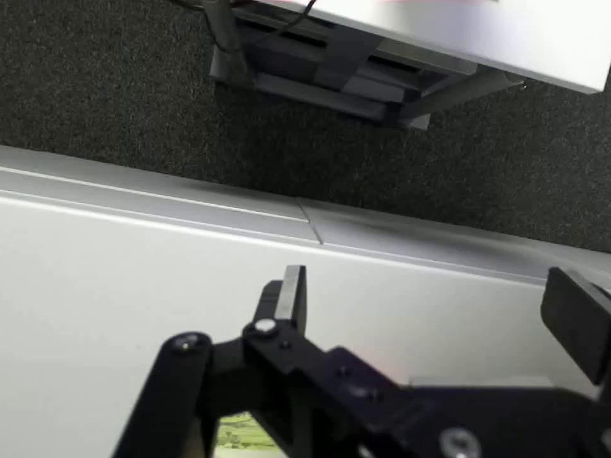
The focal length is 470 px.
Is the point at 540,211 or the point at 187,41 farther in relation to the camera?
the point at 540,211

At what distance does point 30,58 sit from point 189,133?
45.2 centimetres

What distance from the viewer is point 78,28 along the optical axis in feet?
4.355

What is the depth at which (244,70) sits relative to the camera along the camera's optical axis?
1.162 metres

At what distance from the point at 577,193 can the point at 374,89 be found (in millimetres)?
813

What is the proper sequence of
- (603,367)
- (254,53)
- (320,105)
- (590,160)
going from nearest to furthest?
(603,367)
(254,53)
(320,105)
(590,160)

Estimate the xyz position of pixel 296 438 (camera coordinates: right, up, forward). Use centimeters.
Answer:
(-0.2, -4.5, 10.1)

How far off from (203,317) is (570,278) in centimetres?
32.1

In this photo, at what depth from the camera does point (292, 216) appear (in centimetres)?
59.6

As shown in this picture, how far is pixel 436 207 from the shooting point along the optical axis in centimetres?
148.1

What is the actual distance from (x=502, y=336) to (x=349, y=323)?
0.145m

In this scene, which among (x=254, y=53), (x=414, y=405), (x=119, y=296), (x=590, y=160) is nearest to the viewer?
(x=414, y=405)

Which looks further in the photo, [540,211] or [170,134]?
[540,211]

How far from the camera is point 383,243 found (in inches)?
19.83

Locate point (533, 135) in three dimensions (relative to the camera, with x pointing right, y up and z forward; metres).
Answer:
(0.743, 0.308, 1.468)

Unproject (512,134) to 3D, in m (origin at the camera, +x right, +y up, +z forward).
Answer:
(0.671, 0.308, 1.465)

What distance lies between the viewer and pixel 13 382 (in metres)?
0.416

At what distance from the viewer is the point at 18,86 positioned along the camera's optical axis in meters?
1.347

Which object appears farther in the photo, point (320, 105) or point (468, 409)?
point (320, 105)

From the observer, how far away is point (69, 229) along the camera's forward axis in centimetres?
39.7

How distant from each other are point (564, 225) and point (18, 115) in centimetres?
170.1

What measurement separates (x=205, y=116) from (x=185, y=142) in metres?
0.096

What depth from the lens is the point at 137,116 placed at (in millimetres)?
1371
